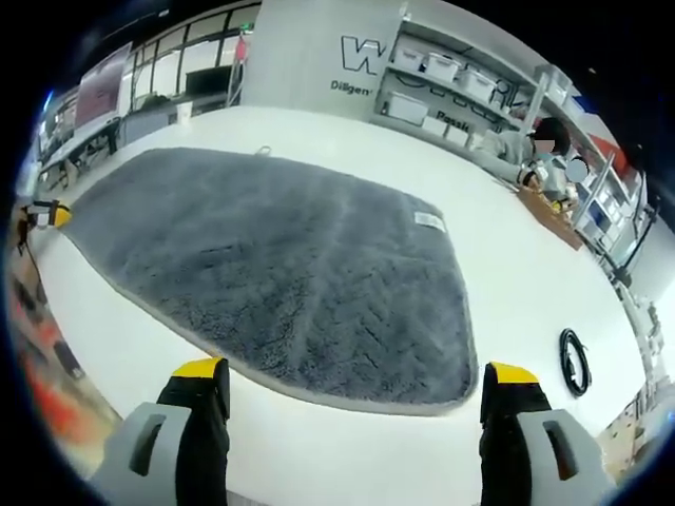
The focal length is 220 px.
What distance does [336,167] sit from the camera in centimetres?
40.9

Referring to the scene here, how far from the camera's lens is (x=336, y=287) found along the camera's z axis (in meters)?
0.190

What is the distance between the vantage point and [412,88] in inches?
74.16

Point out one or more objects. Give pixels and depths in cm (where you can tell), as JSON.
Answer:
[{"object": "towel", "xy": [280, 269], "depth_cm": 18.9}, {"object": "small white label", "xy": [427, 221], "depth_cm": 31.4}, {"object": "white table", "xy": [526, 273], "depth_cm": 31.1}, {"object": "black coiled cable", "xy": [570, 359]}]

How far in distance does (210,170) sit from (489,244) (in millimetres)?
495

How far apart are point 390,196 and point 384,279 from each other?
0.593ft

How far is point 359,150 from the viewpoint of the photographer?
1.730 ft

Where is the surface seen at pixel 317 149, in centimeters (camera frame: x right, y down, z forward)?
(-6.9, -26.5, 47.1)

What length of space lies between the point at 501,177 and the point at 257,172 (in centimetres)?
116.9

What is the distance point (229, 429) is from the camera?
0.322 feet

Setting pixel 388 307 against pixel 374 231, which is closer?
pixel 388 307

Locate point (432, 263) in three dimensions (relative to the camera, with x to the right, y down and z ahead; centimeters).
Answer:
(9.9, 0.1, 24.5)

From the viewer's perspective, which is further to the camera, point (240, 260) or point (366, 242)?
point (366, 242)

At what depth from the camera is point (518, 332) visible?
209mm

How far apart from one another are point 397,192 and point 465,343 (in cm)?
26.6

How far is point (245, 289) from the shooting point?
167mm

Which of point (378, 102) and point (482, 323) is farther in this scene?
point (378, 102)

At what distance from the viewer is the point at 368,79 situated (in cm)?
190.9
